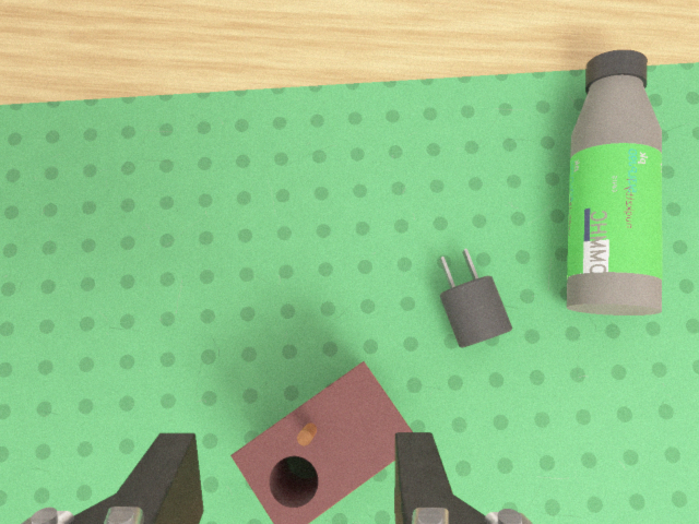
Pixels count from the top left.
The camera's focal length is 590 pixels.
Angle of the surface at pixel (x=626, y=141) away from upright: 80 degrees
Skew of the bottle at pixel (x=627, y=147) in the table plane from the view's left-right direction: 85 degrees
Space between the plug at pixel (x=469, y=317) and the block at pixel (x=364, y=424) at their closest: 4 cm
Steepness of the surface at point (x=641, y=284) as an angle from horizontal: 11 degrees
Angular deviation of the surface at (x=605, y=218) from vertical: 57 degrees
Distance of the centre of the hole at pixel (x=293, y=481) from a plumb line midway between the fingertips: 2 cm
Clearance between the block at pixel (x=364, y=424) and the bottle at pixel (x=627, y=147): 10 cm
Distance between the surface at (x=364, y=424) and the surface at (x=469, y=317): 8 cm
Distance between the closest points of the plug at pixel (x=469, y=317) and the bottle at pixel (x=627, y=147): 3 cm
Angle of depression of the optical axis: 80 degrees
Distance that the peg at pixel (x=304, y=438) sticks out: 3 cm
